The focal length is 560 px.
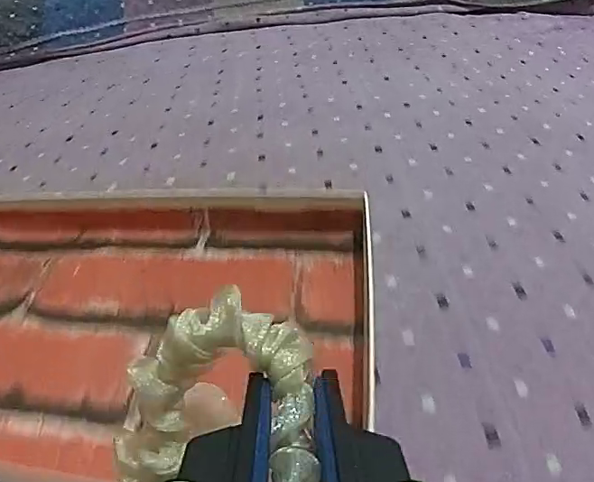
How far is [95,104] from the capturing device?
0.692m

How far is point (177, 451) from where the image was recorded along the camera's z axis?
130mm

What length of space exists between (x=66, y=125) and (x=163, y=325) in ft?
1.326

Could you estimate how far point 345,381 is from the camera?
0.951 feet

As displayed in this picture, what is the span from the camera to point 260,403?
0.105 meters

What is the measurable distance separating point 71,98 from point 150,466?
703mm

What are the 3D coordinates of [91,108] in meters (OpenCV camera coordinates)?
(-0.266, -0.173, 0.678)

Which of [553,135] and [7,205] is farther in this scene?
[553,135]

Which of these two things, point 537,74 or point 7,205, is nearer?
point 7,205

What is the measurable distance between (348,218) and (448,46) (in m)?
0.528

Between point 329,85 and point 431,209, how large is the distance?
0.298 metres

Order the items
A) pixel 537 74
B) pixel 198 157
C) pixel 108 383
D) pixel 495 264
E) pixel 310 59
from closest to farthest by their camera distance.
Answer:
1. pixel 108 383
2. pixel 495 264
3. pixel 198 157
4. pixel 537 74
5. pixel 310 59

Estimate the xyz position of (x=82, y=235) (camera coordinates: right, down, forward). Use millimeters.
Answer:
(-169, -5, 420)

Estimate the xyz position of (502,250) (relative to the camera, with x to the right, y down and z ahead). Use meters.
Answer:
(0.144, 0.006, 0.374)

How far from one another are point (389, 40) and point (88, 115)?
481mm

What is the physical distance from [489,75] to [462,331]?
484 millimetres

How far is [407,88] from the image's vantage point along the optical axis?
641 millimetres

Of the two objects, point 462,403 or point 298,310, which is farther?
point 298,310

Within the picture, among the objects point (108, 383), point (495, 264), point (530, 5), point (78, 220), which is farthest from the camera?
point (530, 5)

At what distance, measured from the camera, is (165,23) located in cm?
93.4

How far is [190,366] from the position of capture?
128 millimetres

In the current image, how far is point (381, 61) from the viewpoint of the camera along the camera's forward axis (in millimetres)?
754

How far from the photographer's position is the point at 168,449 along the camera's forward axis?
5.21 inches
